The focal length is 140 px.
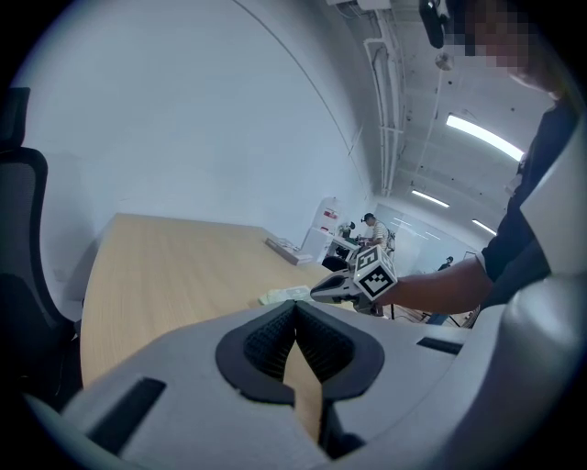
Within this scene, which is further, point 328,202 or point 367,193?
point 367,193

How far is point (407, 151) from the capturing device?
9.537 ft

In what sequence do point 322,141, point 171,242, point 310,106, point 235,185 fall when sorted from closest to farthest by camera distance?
point 171,242
point 235,185
point 310,106
point 322,141

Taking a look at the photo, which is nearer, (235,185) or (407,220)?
(235,185)

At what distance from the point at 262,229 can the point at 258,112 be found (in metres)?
0.885

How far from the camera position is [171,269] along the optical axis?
32.6 centimetres

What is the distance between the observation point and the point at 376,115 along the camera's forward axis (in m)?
2.093

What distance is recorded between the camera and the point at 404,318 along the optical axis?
192.9cm

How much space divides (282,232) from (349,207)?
2.075 metres

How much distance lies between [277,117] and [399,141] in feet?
8.161

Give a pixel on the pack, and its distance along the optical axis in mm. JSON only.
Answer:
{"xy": [282, 295], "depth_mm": 360}

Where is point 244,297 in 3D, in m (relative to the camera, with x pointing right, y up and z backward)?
(-0.143, -0.191, -0.370)

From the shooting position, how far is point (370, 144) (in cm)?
244.2

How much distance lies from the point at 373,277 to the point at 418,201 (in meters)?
5.236

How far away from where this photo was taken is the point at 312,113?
1.058m

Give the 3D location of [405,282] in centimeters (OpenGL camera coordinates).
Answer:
(23.5, -10.4, -23.5)

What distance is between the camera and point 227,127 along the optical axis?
64.4 cm

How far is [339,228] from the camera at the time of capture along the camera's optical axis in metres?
3.013
